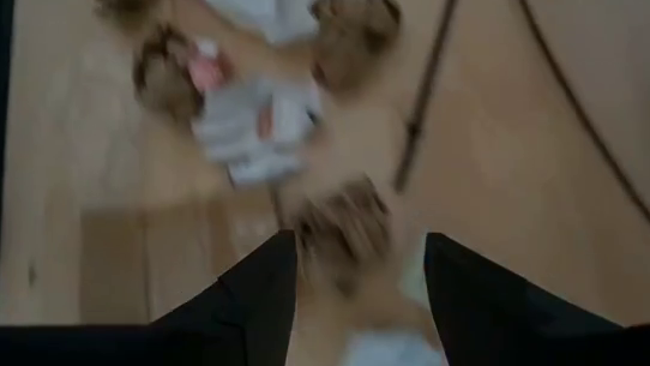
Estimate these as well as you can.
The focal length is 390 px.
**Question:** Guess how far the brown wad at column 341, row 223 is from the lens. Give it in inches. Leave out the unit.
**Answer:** 8

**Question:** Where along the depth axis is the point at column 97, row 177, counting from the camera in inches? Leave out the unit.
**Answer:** 9

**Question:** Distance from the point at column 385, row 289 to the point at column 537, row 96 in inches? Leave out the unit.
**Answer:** 5

